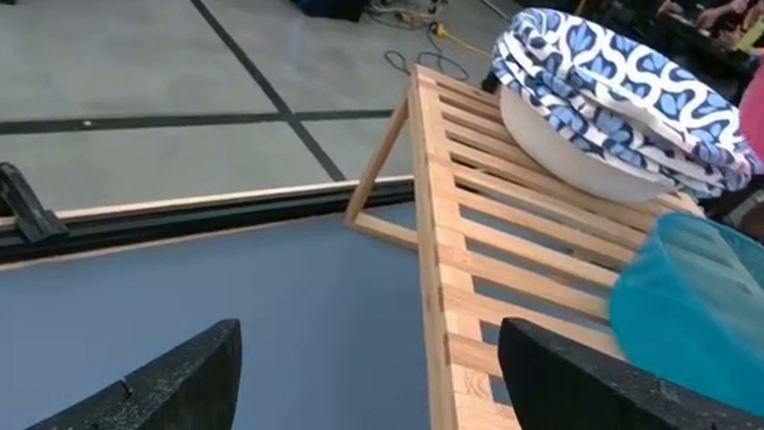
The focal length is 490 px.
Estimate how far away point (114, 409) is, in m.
0.064
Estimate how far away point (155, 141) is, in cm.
177.1
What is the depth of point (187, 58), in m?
2.268
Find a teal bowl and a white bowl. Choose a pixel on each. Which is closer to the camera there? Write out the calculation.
Teal bowl: at (722, 344), depth ≈ 18.9 cm
White bowl: at (594, 176), depth ≈ 31.2 cm
Compare the depths: 18.9 < 31.2
Closer: teal bowl
